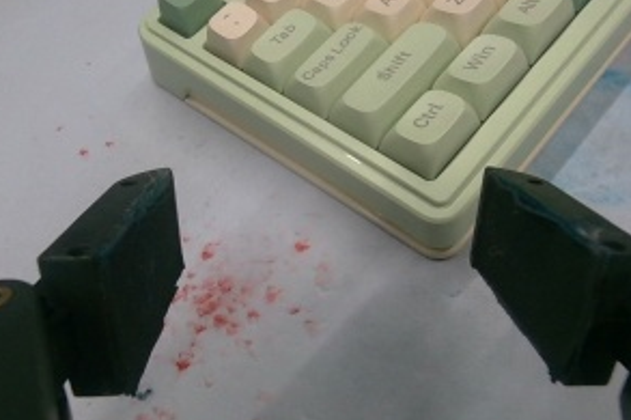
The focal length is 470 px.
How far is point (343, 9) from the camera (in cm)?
15.0
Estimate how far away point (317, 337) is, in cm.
13.3
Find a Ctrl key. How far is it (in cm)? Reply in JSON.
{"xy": [425, 138], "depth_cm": 11.9}
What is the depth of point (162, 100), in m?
0.20
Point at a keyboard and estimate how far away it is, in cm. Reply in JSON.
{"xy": [399, 78], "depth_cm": 13.0}
